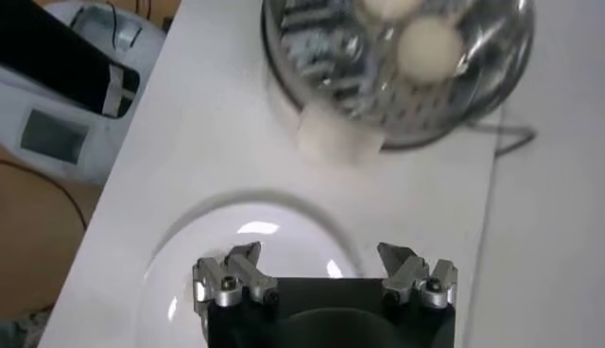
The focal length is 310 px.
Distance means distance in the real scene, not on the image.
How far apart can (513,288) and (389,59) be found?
1.384 ft

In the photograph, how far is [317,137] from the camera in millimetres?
309

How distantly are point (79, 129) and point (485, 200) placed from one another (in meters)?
1.082

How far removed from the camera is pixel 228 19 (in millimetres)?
514

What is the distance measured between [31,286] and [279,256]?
3.751 ft

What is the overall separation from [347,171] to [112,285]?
1.232ft

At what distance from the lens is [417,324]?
0.135 m

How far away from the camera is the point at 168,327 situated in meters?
0.424

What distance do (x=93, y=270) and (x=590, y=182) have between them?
32.29 inches

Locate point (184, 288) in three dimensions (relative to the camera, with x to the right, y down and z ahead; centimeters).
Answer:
(-16.9, 15.5, 43.5)

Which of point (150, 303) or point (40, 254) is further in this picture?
point (40, 254)

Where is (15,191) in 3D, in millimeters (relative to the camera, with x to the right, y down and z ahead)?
(-1043, 50, 1117)

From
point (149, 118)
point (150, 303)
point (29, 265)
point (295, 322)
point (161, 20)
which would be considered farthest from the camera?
point (161, 20)

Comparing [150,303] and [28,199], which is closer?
[150,303]

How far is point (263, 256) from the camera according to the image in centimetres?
45.6

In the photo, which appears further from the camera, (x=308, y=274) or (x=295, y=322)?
(x=308, y=274)

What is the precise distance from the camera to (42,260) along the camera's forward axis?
3.610 feet

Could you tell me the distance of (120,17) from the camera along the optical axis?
3.401 feet

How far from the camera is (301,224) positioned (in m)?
0.462

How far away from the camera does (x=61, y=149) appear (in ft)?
3.069

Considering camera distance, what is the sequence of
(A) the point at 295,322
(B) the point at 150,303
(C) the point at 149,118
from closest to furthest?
(A) the point at 295,322 < (B) the point at 150,303 < (C) the point at 149,118

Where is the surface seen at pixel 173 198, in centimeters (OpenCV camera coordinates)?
(-19.4, 3.0, 45.8)

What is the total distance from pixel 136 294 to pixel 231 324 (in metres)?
0.375
